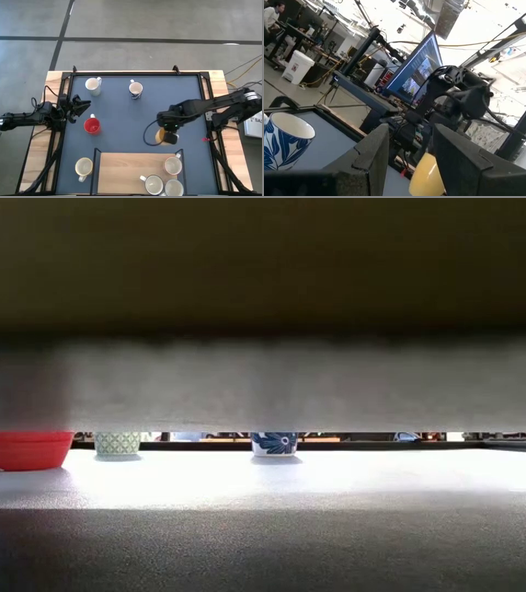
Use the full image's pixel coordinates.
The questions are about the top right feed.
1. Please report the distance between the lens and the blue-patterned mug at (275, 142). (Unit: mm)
282 millimetres
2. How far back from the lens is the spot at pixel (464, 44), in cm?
402.5 centimetres
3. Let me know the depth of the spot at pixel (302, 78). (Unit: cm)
352.2 centimetres
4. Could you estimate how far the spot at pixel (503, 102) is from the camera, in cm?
435.8 centimetres
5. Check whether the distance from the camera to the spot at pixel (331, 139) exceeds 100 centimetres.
no
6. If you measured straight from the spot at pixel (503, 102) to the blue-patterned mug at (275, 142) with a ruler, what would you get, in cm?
488.1 centimetres
